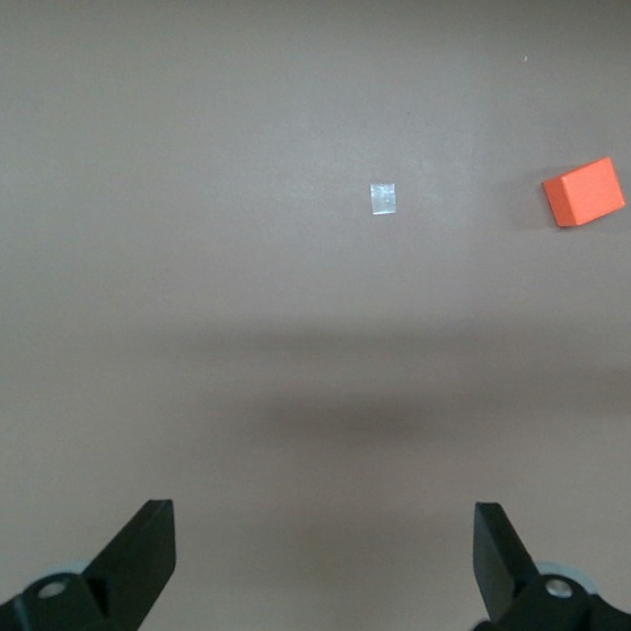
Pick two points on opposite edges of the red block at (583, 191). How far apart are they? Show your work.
Actual size ≈ 5.0 cm
Edges: (575, 168), (594, 219)
Apparent size = √((594 − 575)² + (219 − 168)²) = 54 px
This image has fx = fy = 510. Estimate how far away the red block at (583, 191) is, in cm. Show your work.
Distance = focal length × actual size / apparent size = 510 × 5.0 / 54 = 47.2 cm
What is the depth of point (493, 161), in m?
0.50
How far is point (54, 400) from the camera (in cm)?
53.8
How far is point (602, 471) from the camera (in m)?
0.56
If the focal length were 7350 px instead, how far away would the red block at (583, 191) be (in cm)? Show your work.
Distance = focal length × actual size / apparent size = 7350 × 5.0 / 54 = 680.6 cm
